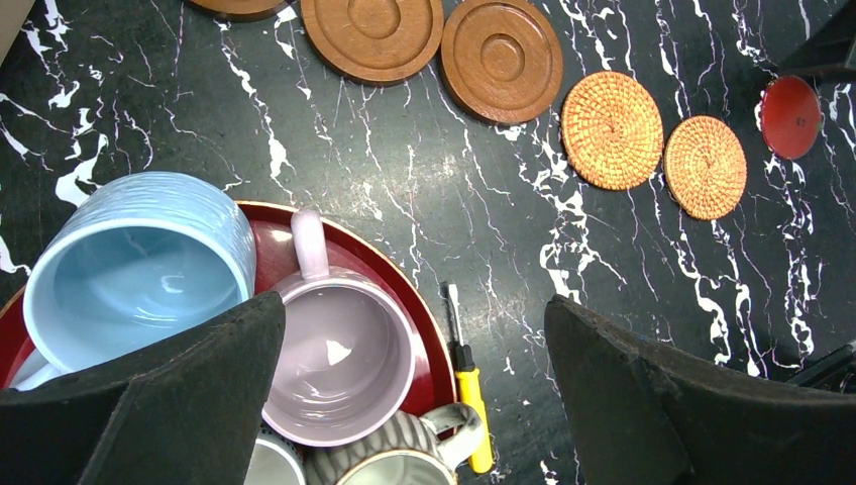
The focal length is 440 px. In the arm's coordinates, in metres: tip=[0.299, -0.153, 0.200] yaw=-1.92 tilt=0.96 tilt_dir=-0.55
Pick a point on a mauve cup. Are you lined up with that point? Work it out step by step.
Mauve cup: at (343, 376)
Going straight down, the gripper lands at: (366, 287)
Error right in the picture ≈ -0.007 m
Error up in the picture ≈ -0.058 m
Picture right, in the arm's axes = (cos(yaw), sin(yaw)) = (cos(-1.92), sin(-1.92)) = (-0.342, -0.940)
Picture up, in the arm's axes = (-sin(yaw), cos(yaw)) = (0.940, -0.342)
Move = error right × picture right + error up × picture up = -0.007 × (-0.342, -0.940) + (-0.058) × (0.940, -0.342) = (-0.052, 0.026) m
Goal = tip + move = (0.299, -0.153) + (-0.052, 0.026) = (0.247, -0.127) m
Distance to move = √((-0.052)² + 0.026²) = 0.058 m
Lined up (within 0.02 m)? 0.058 ≥ 0.02, so no
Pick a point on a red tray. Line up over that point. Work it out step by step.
Red tray: at (351, 253)
Going straight down, the gripper lands at: (366, 287)
Error right in the picture ≈ 0.002 m
Error up in the picture ≈ 0.022 m
Picture right, in the arm's axes = (cos(yaw), sin(yaw)) = (cos(-1.92), sin(-1.92)) = (-0.342, -0.940)
Picture up, in the arm's axes = (-sin(yaw), cos(yaw)) = (0.940, -0.342)
Move = error right × picture right + error up × picture up = 0.002 × (-0.342, -0.940) + 0.022 × (0.940, -0.342) = (0.020, -0.009) m
Goal = tip + move = (0.299, -0.153) + (0.020, -0.009) = (0.319, -0.162) m
Distance to move = √(0.020² + (-0.009)²) = 0.022 m
Lined up before the move (within 0.02 m)? 0.022 ≥ 0.02, so no
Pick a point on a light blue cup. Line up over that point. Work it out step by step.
Light blue cup: at (143, 268)
Going straight down, the gripper lands at: (366, 287)
Error right in the picture ≈ -0.129 m
Error up in the picture ≈ 0.009 m
Picture right, in the arm's axes = (cos(yaw), sin(yaw)) = (cos(-1.92), sin(-1.92)) = (-0.342, -0.940)
Picture up, in the arm's axes = (-sin(yaw), cos(yaw)) = (0.940, -0.342)
Move = error right × picture right + error up × picture up = -0.129 × (-0.342, -0.940) + 0.009 × (0.940, -0.342) = (0.053, 0.118) m
Goal = tip + move = (0.299, -0.153) + (0.053, 0.118) = (0.352, -0.035) m
Distance to move = √(0.053² + 0.118²) = 0.129 m
Lined up before the move (within 0.02 m)? 0.129 ≥ 0.02, so no
